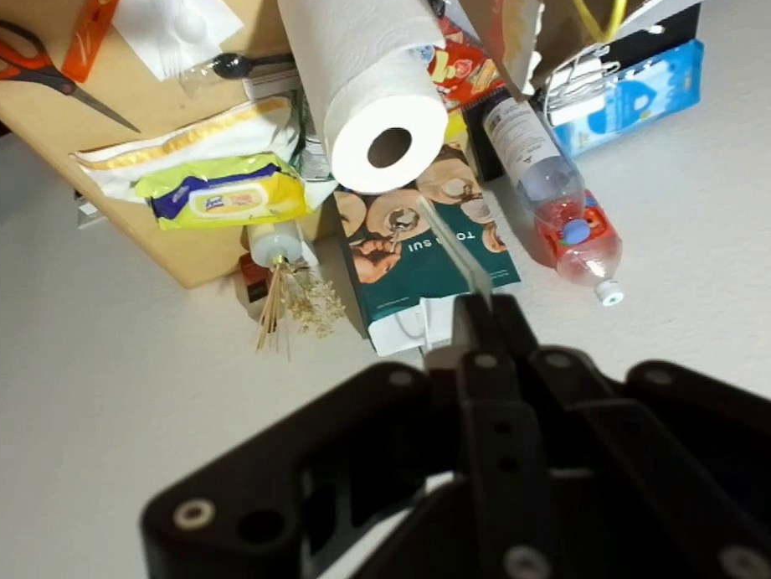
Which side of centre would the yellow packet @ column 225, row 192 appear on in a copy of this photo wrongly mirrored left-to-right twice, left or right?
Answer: left
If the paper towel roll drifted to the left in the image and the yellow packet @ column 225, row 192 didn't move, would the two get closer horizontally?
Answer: yes
